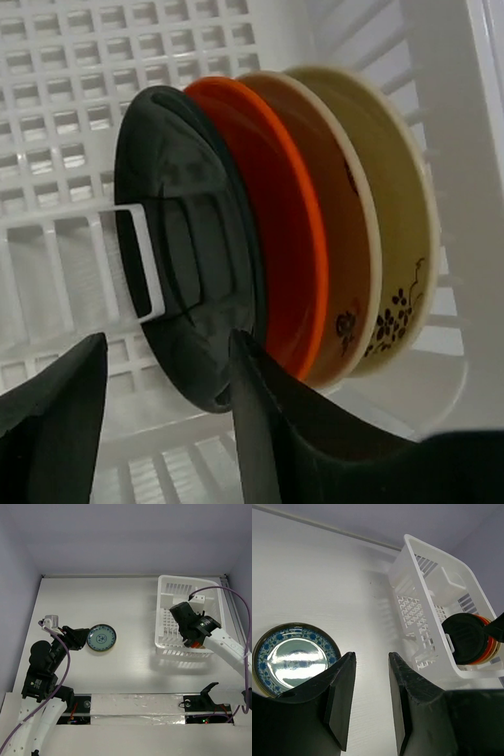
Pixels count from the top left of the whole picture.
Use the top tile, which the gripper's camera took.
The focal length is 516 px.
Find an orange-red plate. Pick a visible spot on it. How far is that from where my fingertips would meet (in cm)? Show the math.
Where the fingertips would meet: pixel (167, 344), depth ≈ 14.9 cm
Orange-red plate: pixel (287, 242), depth ≈ 18.3 cm
Forward = object depth - fingertip depth = 18.3 - 14.9 = 3.4 cm
Right of the fingertips ≈ 4.2 cm
Down from the fingertips ≈ -3.2 cm
Straight-line distance = √(forward² + right² + down²) = √(3.4² + 4.2² + (-3.2)²) = 6.3 cm
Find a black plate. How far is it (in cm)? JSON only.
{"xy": [196, 261], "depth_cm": 22.9}
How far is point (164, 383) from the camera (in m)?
0.308
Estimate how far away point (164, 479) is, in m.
0.269
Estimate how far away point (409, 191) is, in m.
0.184
